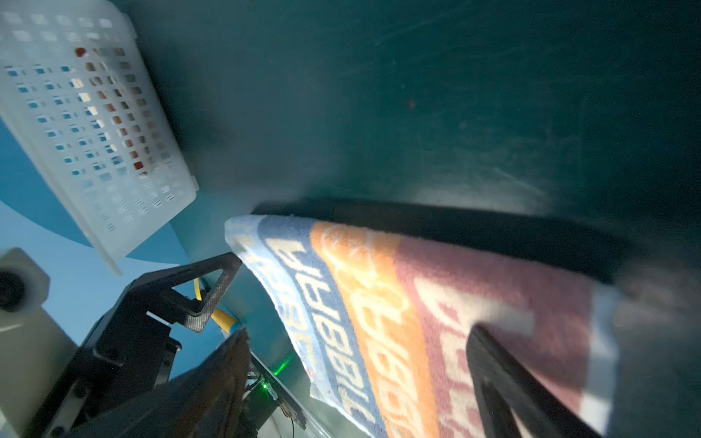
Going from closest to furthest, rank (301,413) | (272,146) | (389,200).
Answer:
(389,200), (272,146), (301,413)

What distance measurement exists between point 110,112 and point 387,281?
0.282 meters

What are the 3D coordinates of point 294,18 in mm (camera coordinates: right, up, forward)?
(-26, 80, 112)

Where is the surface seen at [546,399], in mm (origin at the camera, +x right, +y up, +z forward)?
(49, -46, 62)

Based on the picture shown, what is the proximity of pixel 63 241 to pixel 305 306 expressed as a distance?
1.997ft

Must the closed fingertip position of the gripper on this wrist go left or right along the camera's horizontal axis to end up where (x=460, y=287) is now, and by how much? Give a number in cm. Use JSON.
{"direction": "right", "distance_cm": 4.2}

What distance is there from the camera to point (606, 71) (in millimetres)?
60

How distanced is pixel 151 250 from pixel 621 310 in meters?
0.760

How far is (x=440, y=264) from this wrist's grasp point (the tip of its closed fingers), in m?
0.046

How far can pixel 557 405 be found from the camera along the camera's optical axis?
6.1cm

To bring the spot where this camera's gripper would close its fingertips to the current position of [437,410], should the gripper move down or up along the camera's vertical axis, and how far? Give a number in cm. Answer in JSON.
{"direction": "down", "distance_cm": 6.4}

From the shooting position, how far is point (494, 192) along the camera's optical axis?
0.290 feet

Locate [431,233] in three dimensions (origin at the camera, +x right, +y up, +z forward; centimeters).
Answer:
(3.6, -1.2, 11.3)

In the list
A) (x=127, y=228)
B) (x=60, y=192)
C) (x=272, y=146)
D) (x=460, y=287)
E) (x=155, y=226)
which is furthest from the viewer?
(x=155, y=226)

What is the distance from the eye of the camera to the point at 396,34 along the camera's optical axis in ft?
0.287

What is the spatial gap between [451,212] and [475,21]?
0.062 m

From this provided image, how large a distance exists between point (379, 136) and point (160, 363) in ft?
0.717

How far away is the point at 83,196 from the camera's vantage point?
206 mm

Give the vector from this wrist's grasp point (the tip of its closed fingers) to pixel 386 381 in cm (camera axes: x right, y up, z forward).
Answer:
(2.5, -6.4, 7.5)

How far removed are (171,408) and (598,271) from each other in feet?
0.417

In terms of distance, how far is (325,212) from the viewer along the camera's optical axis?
0.518ft

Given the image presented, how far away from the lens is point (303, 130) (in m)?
0.139

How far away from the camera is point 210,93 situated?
189 millimetres

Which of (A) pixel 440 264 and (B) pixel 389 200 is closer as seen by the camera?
(A) pixel 440 264

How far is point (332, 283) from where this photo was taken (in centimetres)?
15.5

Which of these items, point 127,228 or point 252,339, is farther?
point 252,339

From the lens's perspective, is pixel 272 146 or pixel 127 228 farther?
pixel 127 228
